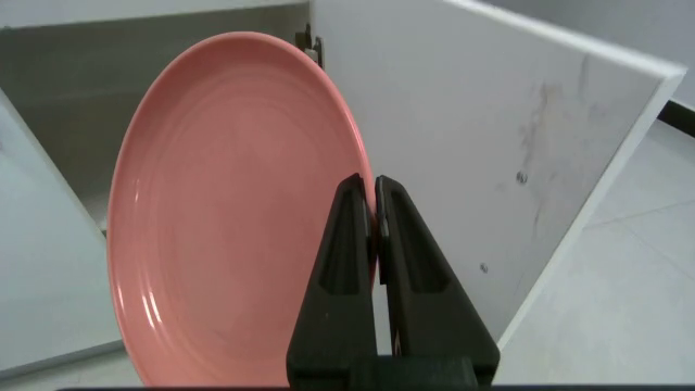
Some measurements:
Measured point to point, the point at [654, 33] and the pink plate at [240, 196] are 182 cm apart.
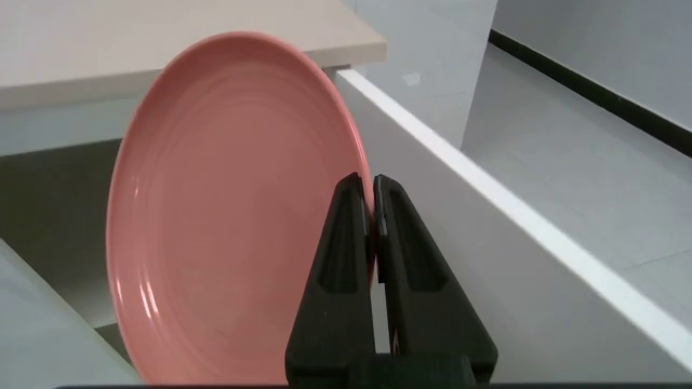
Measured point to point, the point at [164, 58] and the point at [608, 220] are 133 cm apart.
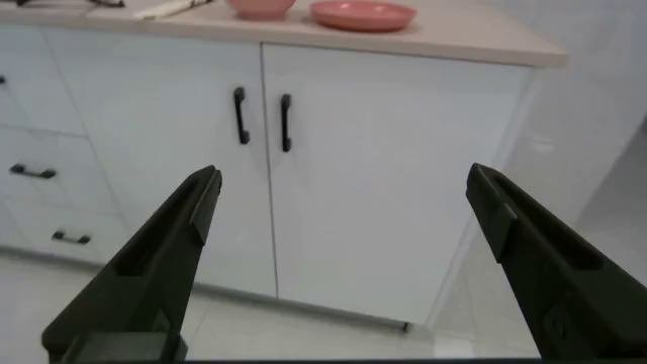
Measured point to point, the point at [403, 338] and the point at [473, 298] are 26 cm apart.
